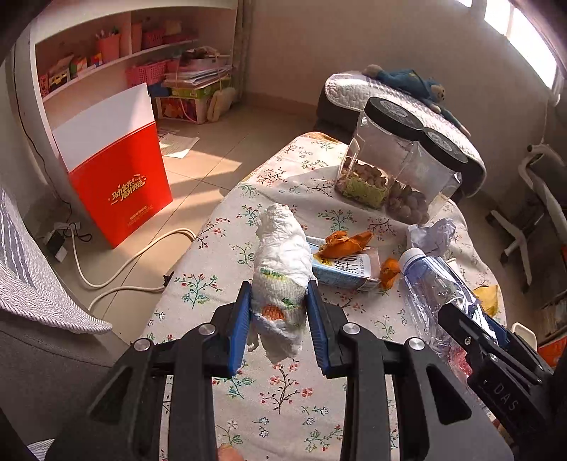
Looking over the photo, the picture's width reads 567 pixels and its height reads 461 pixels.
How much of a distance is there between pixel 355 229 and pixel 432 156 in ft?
0.539

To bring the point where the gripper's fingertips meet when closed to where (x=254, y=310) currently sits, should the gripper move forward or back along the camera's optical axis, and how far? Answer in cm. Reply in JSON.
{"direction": "back", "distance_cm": 2.7}

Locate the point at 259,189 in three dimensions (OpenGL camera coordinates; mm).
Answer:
(-31, 70, -331)

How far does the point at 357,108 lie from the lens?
0.482m

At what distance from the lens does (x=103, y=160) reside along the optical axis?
0.348 meters

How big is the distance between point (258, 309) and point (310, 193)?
0.255 m

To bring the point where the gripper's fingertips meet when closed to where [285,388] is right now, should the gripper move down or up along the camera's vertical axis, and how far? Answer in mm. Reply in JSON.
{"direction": "down", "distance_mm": 118}

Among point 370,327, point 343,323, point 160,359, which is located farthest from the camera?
point 370,327

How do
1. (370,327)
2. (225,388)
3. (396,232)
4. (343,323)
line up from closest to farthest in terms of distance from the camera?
(343,323)
(225,388)
(370,327)
(396,232)

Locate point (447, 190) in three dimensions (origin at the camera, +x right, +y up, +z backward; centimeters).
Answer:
(26.7, 7.0, -26.8)

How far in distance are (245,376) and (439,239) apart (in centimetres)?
29.9

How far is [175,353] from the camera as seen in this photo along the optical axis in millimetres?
67

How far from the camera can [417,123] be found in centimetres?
23.6

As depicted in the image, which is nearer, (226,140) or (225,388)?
(225,388)

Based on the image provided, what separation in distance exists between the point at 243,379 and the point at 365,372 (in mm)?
171

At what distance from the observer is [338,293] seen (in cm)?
24.9

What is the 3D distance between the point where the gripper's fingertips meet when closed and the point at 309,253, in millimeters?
32

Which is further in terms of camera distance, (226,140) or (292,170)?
(226,140)

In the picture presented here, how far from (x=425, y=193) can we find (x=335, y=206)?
154 mm

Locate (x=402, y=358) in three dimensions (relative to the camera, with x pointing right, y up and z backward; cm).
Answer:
(4.6, -4.7, -6.3)

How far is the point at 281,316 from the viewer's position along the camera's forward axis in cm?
10.0

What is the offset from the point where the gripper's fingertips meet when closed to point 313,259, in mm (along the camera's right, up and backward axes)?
(37, 8, -102)

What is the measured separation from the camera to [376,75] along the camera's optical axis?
60.3 centimetres

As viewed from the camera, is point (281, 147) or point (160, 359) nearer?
point (160, 359)

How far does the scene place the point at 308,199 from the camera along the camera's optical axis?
0.323 m

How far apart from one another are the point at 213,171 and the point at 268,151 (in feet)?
0.827

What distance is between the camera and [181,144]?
32.61 inches
